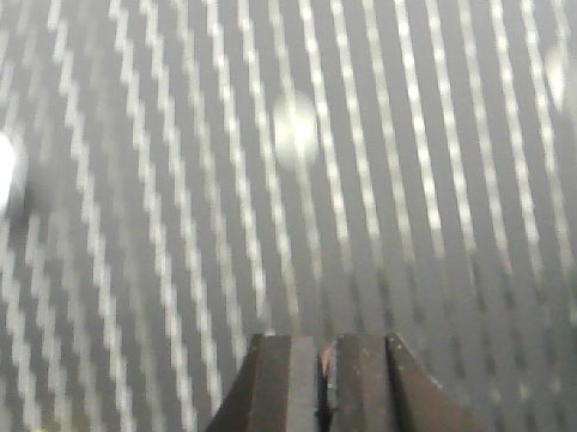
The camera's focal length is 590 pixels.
camera range to the spot at 533,255: 29.5 cm
the spot at 371,357 camera depth: 10.3 cm
distance from camera to the spot at 168,406: 31.3 cm
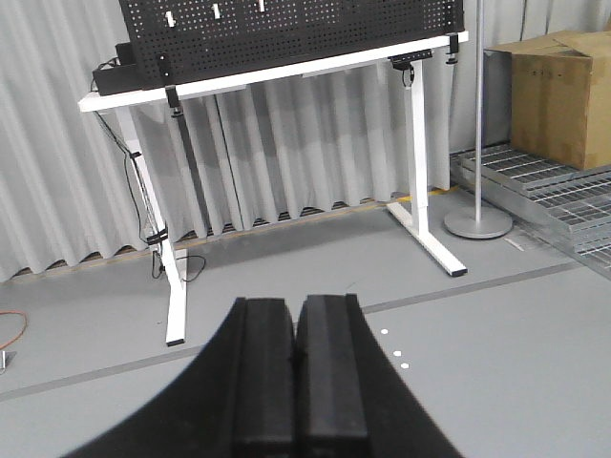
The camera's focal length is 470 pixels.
camera range to the spot at 433,93: 221.2 cm
the spot at 17,277 camera depth: 218.7 cm
distance from camera to the spot at 182,153: 208.6 cm
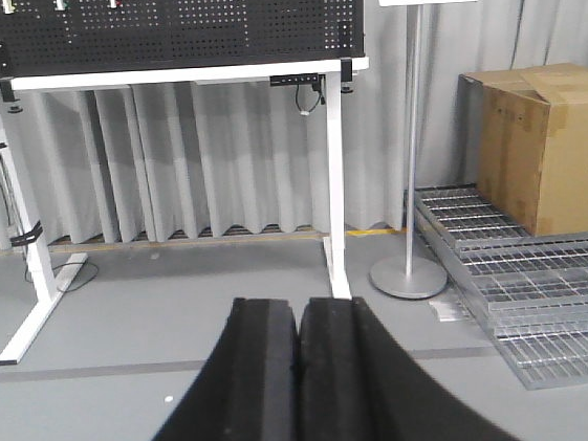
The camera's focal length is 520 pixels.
camera range to the spot at 438,108: 221.6 cm
the spot at 73,326 camera depth: 176.2 cm
distance from camera to the spot at 235,194: 222.4 cm
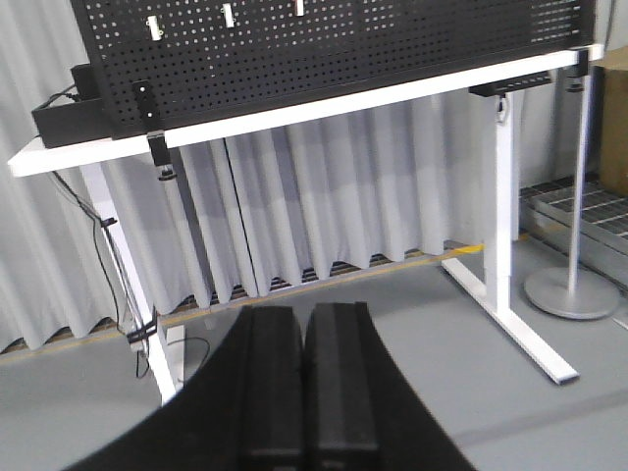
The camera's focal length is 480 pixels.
camera range to the spot at 218,61: 86.5 cm
the spot at 299,43 camera depth: 88.5 cm
distance from camera to the spot at 415,293: 172.6 cm
